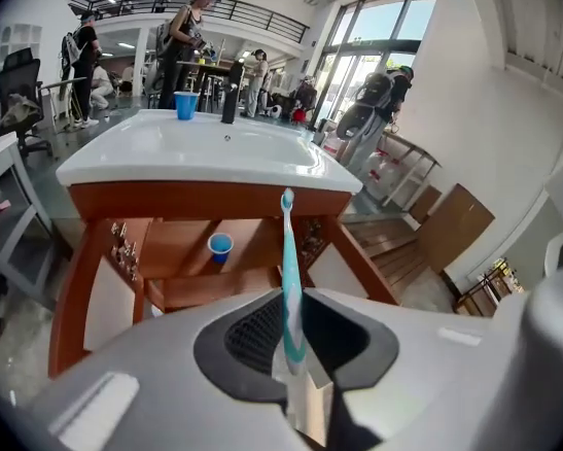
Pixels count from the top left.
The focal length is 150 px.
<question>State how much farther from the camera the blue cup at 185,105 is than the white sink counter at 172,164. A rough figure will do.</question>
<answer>~14cm.</answer>
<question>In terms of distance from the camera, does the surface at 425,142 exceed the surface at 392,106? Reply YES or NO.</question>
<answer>YES.</answer>
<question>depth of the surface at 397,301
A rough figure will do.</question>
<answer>~26cm.</answer>
